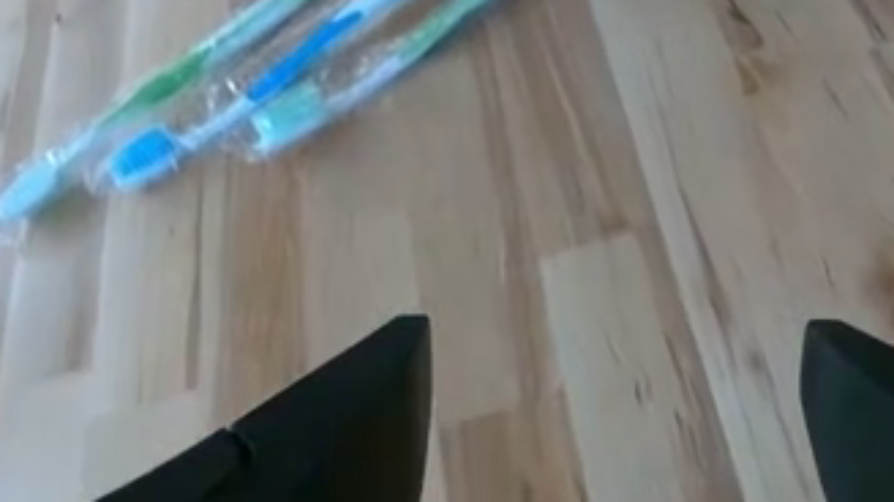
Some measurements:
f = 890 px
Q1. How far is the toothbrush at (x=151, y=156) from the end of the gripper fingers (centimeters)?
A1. 31.5 cm

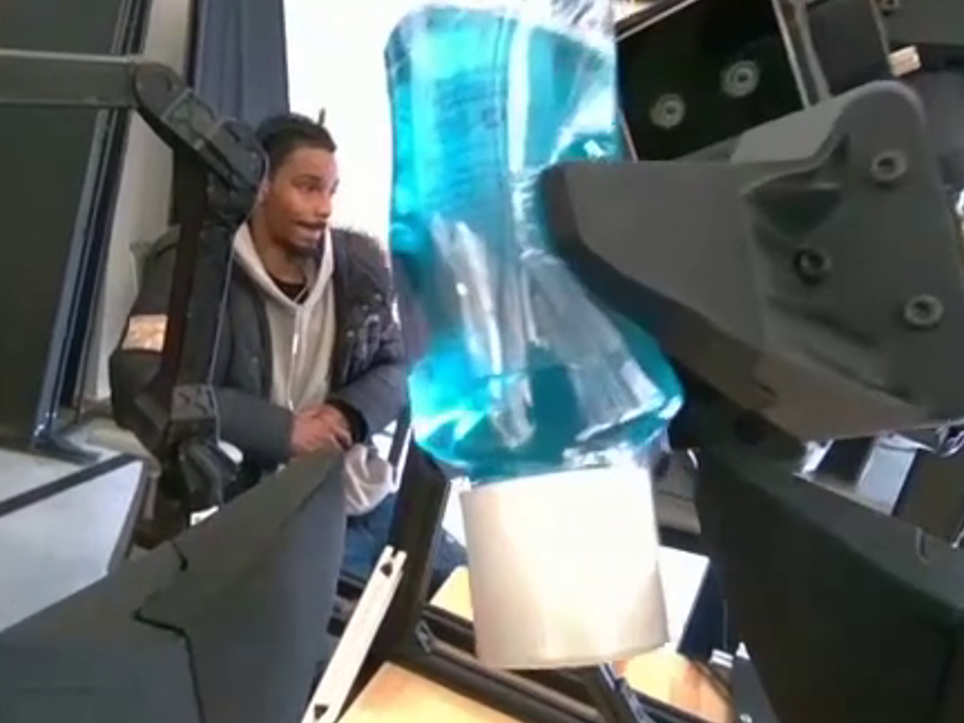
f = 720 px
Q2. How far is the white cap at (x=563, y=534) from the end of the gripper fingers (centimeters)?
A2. 3.4 cm

